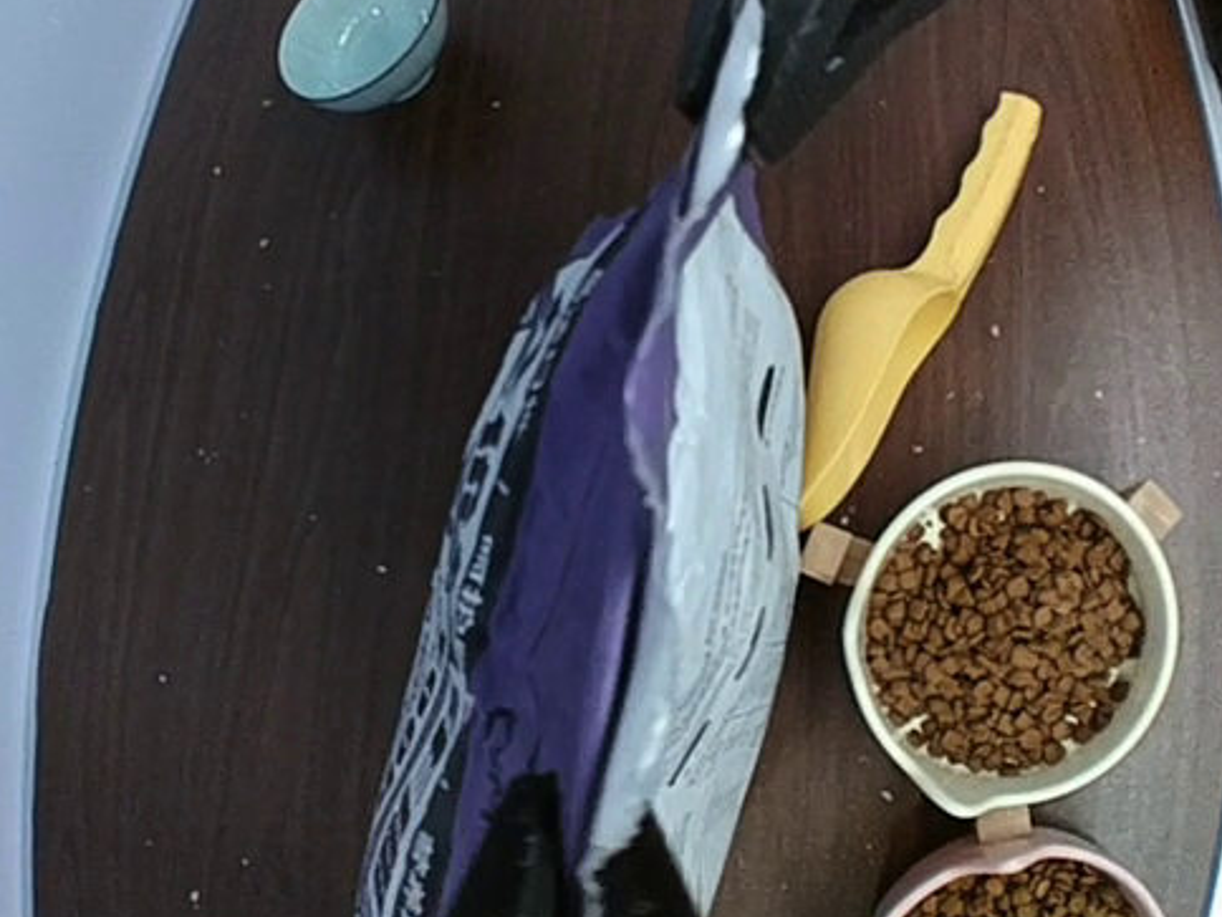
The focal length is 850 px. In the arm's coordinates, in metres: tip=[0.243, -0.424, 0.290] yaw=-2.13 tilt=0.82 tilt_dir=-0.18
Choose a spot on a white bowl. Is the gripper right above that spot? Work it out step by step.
White bowl: pixel (965, 791)
Spot straight below the gripper: (808, 683)
Offset right in the picture ~ 0.064 m
Offset up in the picture ~ -0.042 m
Picture right, in the arm's axes = (cos(yaw), sin(yaw)) = (cos(-2.13), sin(-2.13)) = (-0.531, -0.848)
Picture up, in the arm's axes = (-sin(yaw), cos(yaw)) = (0.848, -0.531)
Move = offset right * picture right + offset up * picture up = 0.064 * (-0.531, -0.848) + (-0.042) * (0.848, -0.531) = (-0.070, -0.032) m
New position = tip + move = (0.243, -0.424) + (-0.070, -0.032) = (0.173, -0.456) m
Length of the move = sqrt((-0.070)**2 + (-0.032)**2) = 0.077 m
Lined up (within 0.02 m)? 0.077 >= 0.02, so no
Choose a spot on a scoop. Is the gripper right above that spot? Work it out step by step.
Scoop: pixel (882, 319)
Spot straight below the gripper: (808, 683)
Offset right in the picture ~ 0.042 m
Offset up in the picture ~ 0.140 m
Picture right, in the arm's axes = (cos(yaw), sin(yaw)) = (cos(-2.13), sin(-2.13)) = (-0.531, -0.848)
Picture up, in the arm's axes = (-sin(yaw), cos(yaw)) = (0.848, -0.531)
Move = offset right * picture right + offset up * picture up = 0.042 * (-0.531, -0.848) + 0.140 * (0.848, -0.531) = (0.096, -0.110) m
New position = tip + move = (0.243, -0.424) + (0.096, -0.110) = (0.339, -0.534) m
Length of the move = sqrt(0.096**2 + (-0.110)**2) = 0.146 m
Lined up (within 0.02 m)? 0.146 >= 0.02, so no
